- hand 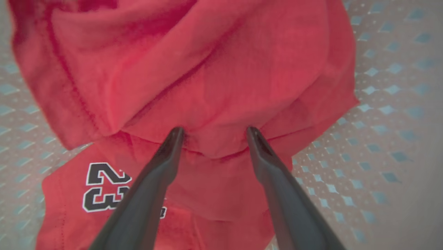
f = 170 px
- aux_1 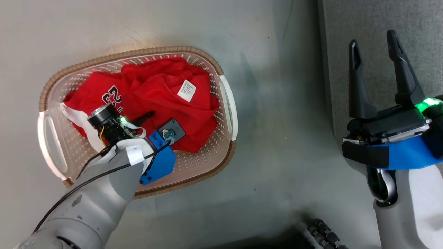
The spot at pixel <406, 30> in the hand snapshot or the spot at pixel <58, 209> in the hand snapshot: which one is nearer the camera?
The spot at pixel <406, 30> in the hand snapshot.
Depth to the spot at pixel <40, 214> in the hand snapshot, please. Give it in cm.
13.0 cm.
